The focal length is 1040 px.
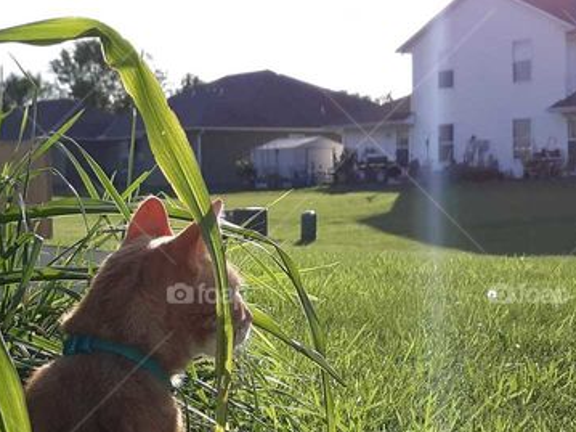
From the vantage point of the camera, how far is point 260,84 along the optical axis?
48.7 meters

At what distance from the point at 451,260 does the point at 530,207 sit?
14.9 metres

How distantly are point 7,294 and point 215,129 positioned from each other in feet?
137

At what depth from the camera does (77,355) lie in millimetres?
1920

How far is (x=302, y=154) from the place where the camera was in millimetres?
43726

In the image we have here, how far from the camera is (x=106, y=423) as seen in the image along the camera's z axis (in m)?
1.78

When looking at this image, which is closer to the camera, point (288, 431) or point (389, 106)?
point (288, 431)

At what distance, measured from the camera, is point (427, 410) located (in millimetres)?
3355

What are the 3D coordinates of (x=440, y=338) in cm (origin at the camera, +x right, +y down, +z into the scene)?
(72, 58, 505)

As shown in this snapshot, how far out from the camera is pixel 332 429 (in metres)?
1.79

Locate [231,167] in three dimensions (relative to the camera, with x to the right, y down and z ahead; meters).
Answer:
(-2.35, -1.97, 42.96)

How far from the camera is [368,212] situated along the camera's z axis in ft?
87.5

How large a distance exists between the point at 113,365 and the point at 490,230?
19.9m

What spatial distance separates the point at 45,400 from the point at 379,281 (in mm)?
6226

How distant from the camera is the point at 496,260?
37.3 feet

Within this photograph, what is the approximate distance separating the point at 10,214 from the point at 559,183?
29465mm

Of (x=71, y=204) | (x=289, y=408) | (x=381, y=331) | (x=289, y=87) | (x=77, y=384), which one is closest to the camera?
(x=77, y=384)

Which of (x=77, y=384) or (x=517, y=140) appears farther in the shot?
(x=517, y=140)

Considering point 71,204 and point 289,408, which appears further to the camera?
point 289,408

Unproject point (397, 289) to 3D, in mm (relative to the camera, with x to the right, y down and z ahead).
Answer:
(745, 514, 7325)

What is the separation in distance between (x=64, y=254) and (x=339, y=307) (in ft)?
11.5

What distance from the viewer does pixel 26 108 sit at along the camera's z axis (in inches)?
111

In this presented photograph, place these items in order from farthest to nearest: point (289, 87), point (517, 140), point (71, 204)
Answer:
point (289, 87)
point (517, 140)
point (71, 204)
